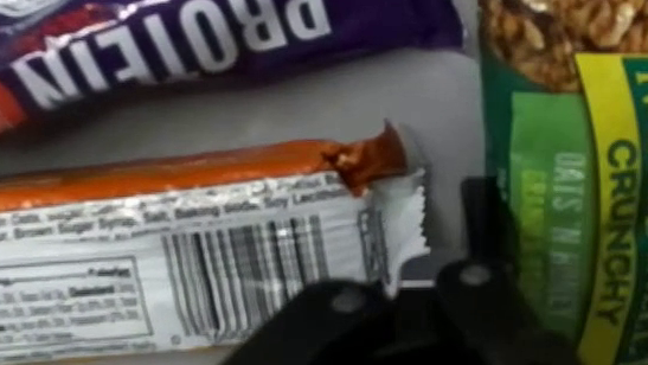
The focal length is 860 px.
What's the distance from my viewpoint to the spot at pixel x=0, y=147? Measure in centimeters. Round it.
20 cm.
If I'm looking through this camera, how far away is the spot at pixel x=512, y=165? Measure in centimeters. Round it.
15 cm.
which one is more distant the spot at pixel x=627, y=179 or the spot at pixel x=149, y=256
The spot at pixel x=149, y=256.
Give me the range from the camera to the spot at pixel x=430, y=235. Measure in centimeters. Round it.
20 cm.
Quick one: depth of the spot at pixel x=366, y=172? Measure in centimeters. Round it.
18 cm.
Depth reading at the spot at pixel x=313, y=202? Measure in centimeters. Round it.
17 cm.
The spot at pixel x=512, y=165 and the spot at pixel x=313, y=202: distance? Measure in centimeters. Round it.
4 cm.
